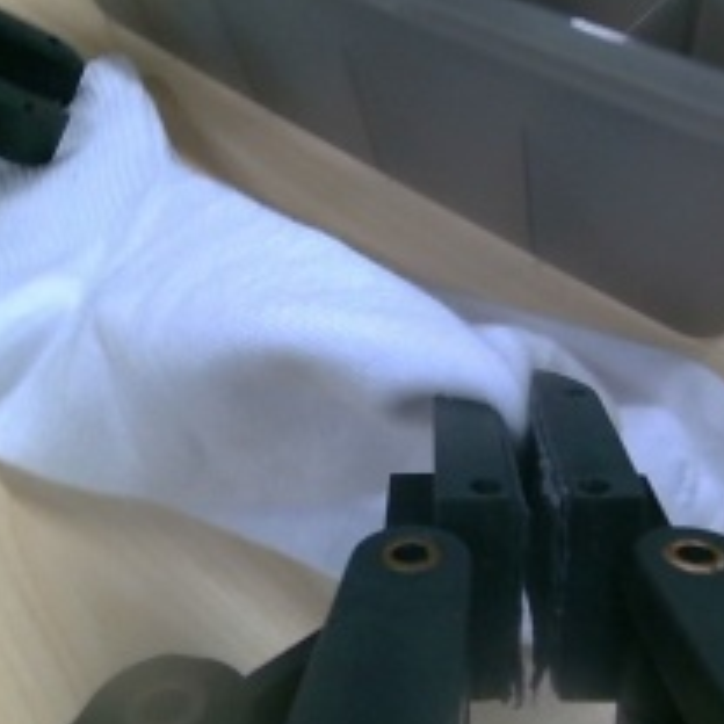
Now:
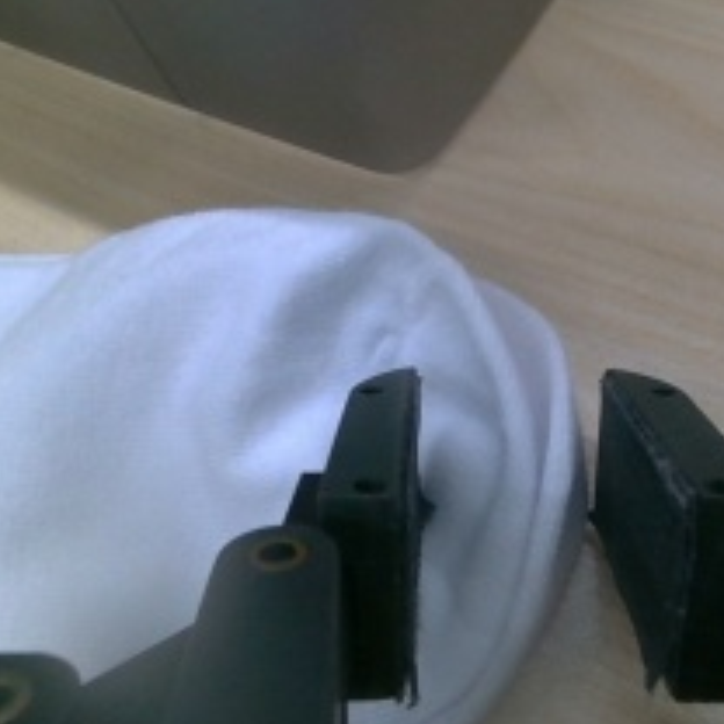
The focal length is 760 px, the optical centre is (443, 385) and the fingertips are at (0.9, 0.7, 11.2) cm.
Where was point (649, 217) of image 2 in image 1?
out of view
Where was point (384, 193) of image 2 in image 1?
[686, 349]
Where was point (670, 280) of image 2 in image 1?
out of view
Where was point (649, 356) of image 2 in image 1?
out of view
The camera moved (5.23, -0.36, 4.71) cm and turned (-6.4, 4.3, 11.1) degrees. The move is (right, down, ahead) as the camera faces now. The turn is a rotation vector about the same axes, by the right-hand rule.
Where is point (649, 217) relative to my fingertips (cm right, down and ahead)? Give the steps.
Match in image 1: out of view, so can't triangulate
Estimated depth ≈ 13.5 cm
Right of the camera = (x − centre x) × depth / focal length = (649 − 443) × 13.5 / 760 = 3.7 cm
Down from the camera = (y − centre y) × depth / focal length = (217 − 385) × 13.5 / 760 = -3.0 cm
From the fingertips = (right, down, depth) − fingertips = (3.7, -3.0, 13.5) − (0.9, 0.7, 11.2) = (2.8, -3.7, 2.3) cm
Between the fingers? no
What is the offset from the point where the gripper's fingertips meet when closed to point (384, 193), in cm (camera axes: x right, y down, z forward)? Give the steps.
Match in image 1: (686, 349)
Lens distortion: small
Corrected for the turn = (686, 349) rotated by (6.4, -4.3, -11.1) degrees = (608, 225)
Disparity in x = 608 − 384 = 224 px
Pixels from centre = 608 − 443 = 165 px
Depth = (focal length × move right − pixels from centre × move ahead) / disparity = (760 × 5.23 − 165 × 4.71) / 224 = (3974.8 − 777.15) / 224 = 3197.65 / 224 = 14.3 cm
Right of the camera = (x − centre x) × depth / focal length = (384 − 443) × 14.3 / 760 = -1.1 cm
Down from the camera = (y − centre y) × depth / focal length = (193 − 385) × 14.3 / 760 = -3.6 cm
From the fingertips = (right, down, depth) − fingertips = (-1.1, -3.6, 14.3) − (0.9, 0.7, 11.2) = (-2.0, -4.3, 3.1) cm
Between the fingers? no
